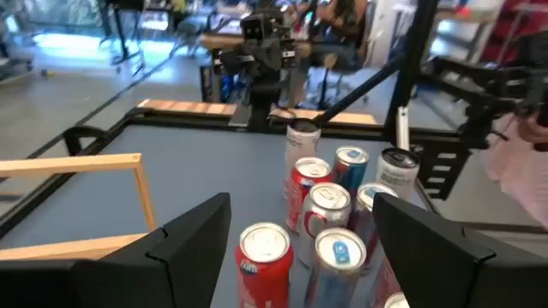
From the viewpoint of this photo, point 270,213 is 52 centimetres away.
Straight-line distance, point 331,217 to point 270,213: 18 centimetres.
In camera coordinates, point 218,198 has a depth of 10 centimetres.
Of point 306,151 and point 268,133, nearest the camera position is point 306,151.
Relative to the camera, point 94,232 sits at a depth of 49 centimetres.
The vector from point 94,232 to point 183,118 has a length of 41 centimetres.
